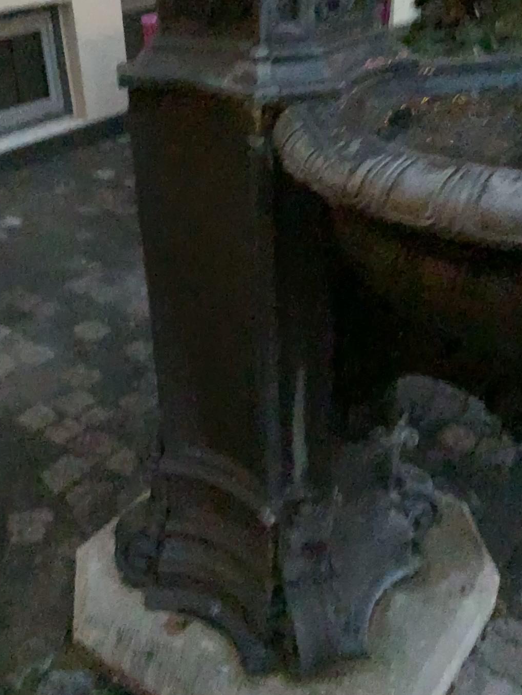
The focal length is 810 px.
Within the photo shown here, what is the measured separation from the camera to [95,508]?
1.80 meters

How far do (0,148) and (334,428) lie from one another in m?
2.85

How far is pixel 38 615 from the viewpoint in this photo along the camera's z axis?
157 centimetres

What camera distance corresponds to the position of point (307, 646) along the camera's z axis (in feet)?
4.40

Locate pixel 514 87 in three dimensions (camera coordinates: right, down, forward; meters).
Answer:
(0.36, -0.37, 1.13)

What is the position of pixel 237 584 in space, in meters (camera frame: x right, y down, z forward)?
(-0.04, 0.39, 1.38)

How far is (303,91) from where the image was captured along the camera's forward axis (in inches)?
37.6

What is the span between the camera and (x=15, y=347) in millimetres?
2323

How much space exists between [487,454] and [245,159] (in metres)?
1.14

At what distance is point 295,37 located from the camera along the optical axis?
0.99 meters

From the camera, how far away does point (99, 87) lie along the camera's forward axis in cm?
403

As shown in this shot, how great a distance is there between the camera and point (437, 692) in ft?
4.60

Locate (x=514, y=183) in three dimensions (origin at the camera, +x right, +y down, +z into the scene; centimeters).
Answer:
(22, -14, 71)

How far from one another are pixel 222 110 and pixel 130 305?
5.01ft

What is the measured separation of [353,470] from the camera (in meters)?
1.42

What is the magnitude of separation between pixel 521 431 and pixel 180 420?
53cm

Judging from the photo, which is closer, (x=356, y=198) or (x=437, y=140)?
(x=356, y=198)

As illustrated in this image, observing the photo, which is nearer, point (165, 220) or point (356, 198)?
point (356, 198)

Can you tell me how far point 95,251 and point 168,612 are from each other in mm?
1673

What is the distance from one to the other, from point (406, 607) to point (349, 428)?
38 centimetres
